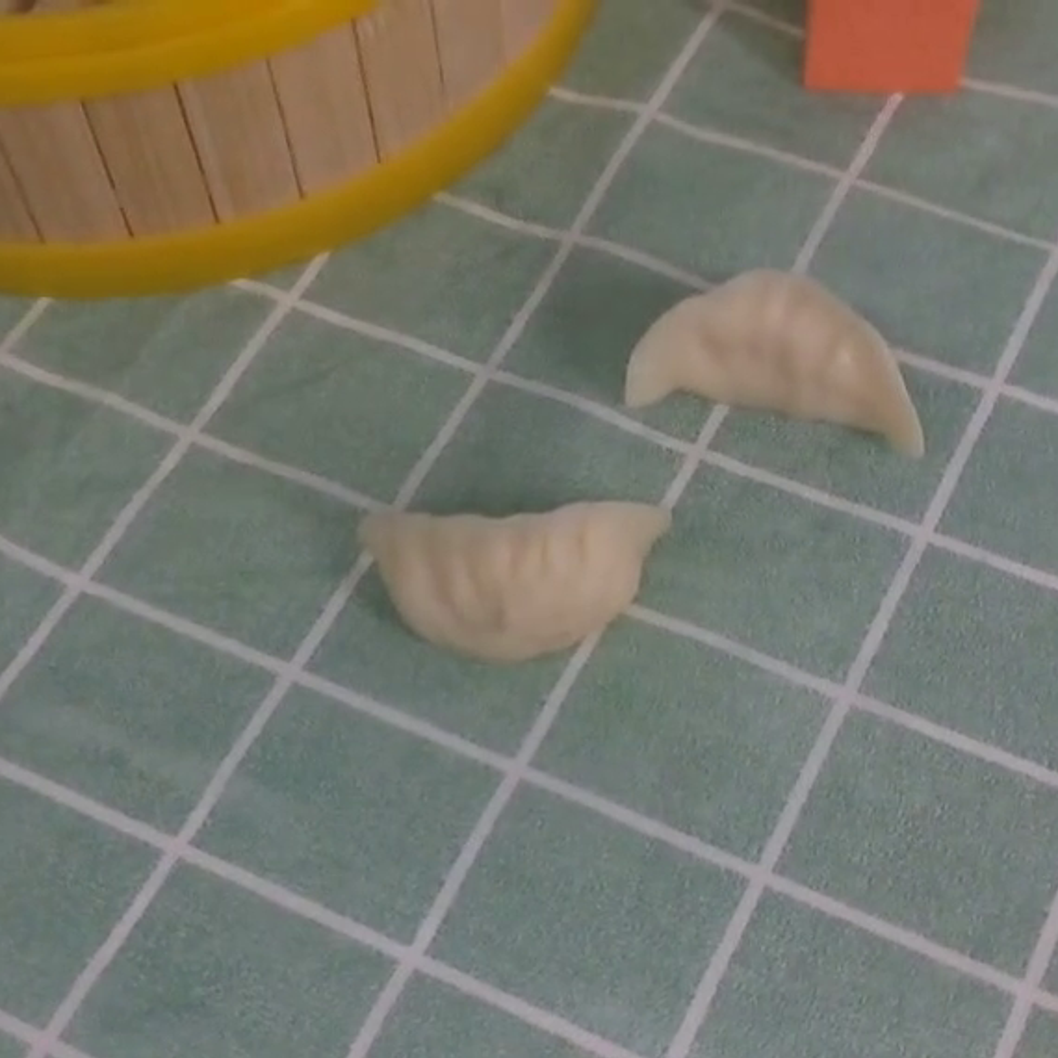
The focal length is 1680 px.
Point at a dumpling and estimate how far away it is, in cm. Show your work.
Location: (758, 346)
Endpoints: (648, 329), (899, 371)
Size in the image = √((899 − 648)² + (371 − 329)²) = 254 px
Physical size ≈ 4.9 cm
Depth = focal length × physical size / size in the image = 1680 × 4.9 / 254 = 32.4 cm
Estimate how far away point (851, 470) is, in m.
0.336
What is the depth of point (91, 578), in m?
0.333
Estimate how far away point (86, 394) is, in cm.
35.5
